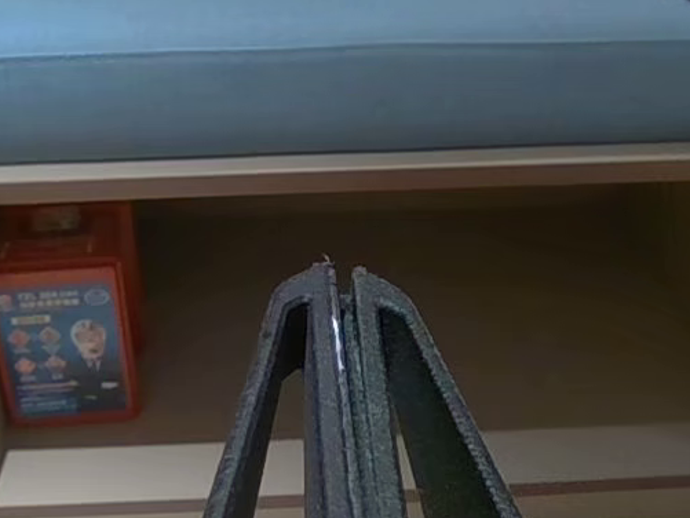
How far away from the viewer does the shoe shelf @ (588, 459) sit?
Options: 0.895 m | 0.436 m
0.895 m
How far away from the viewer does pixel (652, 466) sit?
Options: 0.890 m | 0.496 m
0.890 m
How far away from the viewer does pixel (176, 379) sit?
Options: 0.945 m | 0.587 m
0.945 m
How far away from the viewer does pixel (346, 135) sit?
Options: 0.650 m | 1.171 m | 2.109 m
0.650 m
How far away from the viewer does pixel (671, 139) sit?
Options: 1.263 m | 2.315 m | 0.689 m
0.689 m
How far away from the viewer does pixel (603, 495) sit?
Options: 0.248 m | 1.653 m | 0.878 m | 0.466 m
0.878 m
